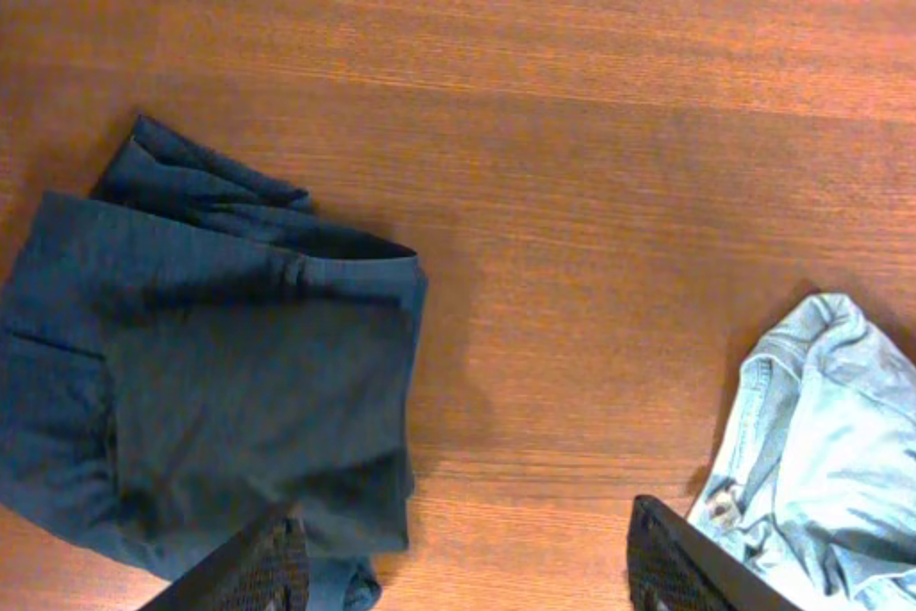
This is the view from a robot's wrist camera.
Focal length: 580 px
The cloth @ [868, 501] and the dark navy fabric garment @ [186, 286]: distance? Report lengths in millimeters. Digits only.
453
